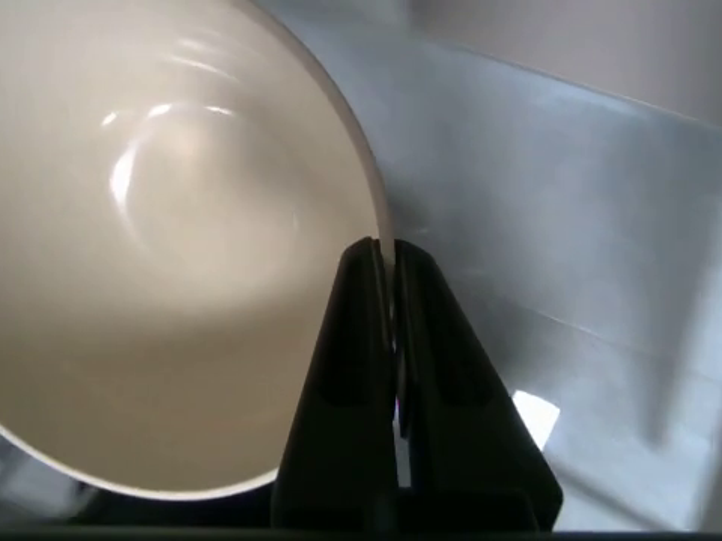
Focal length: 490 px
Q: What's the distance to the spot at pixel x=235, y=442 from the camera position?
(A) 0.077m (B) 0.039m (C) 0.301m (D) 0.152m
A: (D) 0.152m
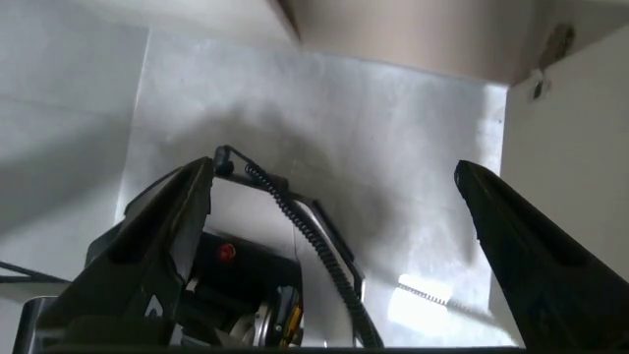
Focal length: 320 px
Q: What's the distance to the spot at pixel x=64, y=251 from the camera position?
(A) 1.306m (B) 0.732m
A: (B) 0.732m
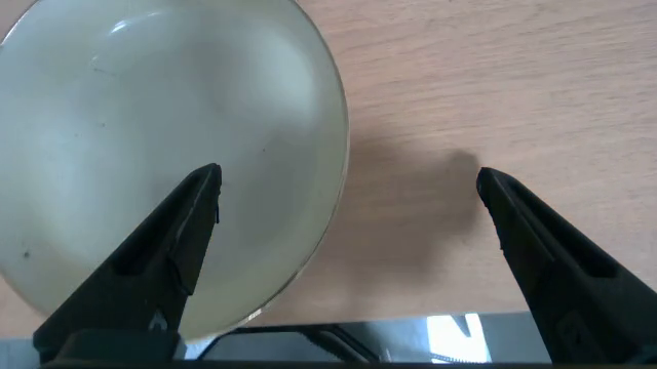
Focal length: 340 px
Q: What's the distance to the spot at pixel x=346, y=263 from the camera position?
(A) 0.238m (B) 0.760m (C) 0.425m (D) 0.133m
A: (D) 0.133m
